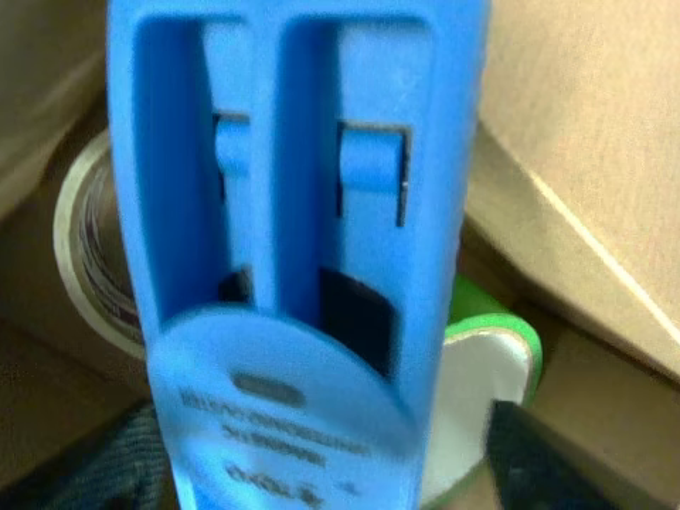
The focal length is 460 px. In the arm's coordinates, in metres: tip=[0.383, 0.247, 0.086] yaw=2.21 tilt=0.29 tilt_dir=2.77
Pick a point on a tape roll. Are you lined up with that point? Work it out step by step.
Tape roll: pixel (91, 259)
Going straight down, the gripper lands at: (326, 422)
Error right in the image ≈ -0.061 m
Error up in the image ≈ 0.015 m
Image right, in the arm's axes = (cos(yaw), sin(yaw)) = (cos(2.21), sin(2.21)) = (-0.597, 0.803)
Image up, in the arm's axes = (-sin(yaw), cos(yaw)) = (-0.803, -0.597)
Move = error right · image right + error up · image up = -0.061 · (-0.597, 0.803) + 0.015 · (-0.803, -0.597) = (0.024, -0.058) m
Target = tip + move = (0.383, 0.247) + (0.024, -0.058) = (0.407, 0.189) m
Length of the move = √(0.024² + (-0.058)²) = 0.063 m
Lined up (within 0.02 m)? 0.063 ≥ 0.02, so no
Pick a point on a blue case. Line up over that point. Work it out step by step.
Blue case: pixel (292, 105)
Going straight down, the gripper lands at: (326, 422)
Error right in the image ≈ -0.009 m
Error up in the image ≈ 0.062 m
Image right, in the arm's axes = (cos(yaw), sin(yaw)) = (cos(2.21), sin(2.21)) = (-0.597, 0.803)
Image up, in the arm's axes = (-sin(yaw), cos(yaw)) = (-0.803, -0.597)
Move = error right · image right + error up · image up = -0.009 · (-0.597, 0.803) + 0.062 · (-0.803, -0.597) = (-0.044, -0.044) m
Target = tip + move = (0.383, 0.247) + (-0.044, -0.044) = (0.339, 0.203) m
Length of the move = √((-0.044)² + (-0.044)²) = 0.062 m
Lined up before the move (within 0.02 m)? 0.062 ≥ 0.02, so no
